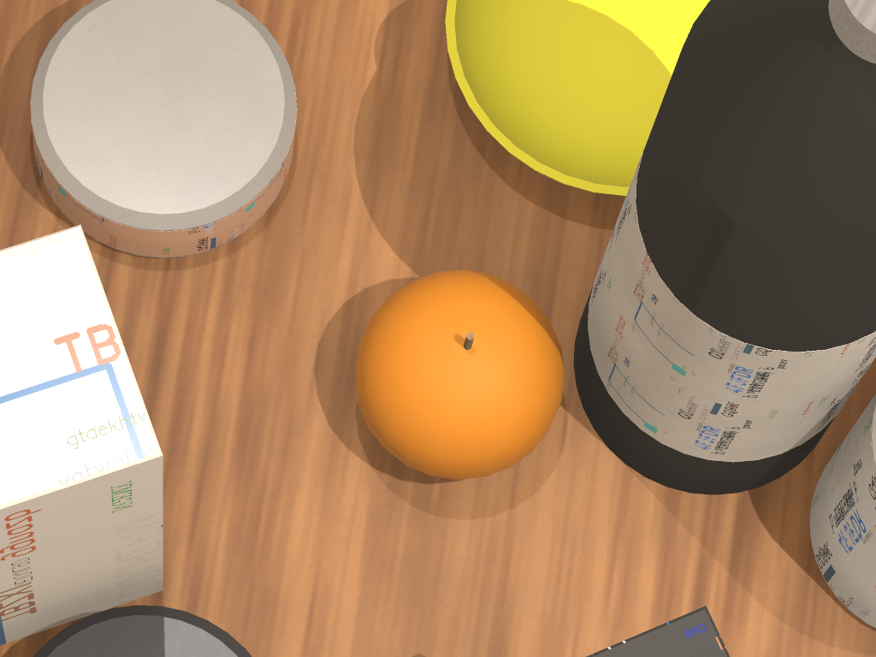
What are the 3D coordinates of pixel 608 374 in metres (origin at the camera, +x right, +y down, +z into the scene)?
(0.053, 0.014, 1.062)

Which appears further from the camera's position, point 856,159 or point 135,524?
point 135,524

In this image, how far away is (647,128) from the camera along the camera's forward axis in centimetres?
113.9

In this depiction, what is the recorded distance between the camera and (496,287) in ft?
3.50

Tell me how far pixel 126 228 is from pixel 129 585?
0.12 meters

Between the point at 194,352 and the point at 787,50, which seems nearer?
the point at 787,50

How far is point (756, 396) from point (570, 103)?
0.17 m

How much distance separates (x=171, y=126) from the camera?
109.4 centimetres

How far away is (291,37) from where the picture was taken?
3.753 feet

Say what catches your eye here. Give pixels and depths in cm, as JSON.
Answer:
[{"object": "can", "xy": [163, 123], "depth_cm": 109.4}]

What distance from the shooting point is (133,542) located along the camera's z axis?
1012mm

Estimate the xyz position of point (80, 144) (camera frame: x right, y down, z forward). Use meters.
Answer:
(-0.113, -0.058, 1.090)

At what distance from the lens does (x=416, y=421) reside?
1054mm

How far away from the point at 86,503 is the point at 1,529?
0.081ft

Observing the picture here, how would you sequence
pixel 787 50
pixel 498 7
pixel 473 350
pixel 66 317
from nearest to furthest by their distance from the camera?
pixel 787 50
pixel 66 317
pixel 473 350
pixel 498 7

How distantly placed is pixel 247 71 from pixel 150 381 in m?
0.10

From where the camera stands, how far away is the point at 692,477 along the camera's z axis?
3.576 ft

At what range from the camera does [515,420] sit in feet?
3.47
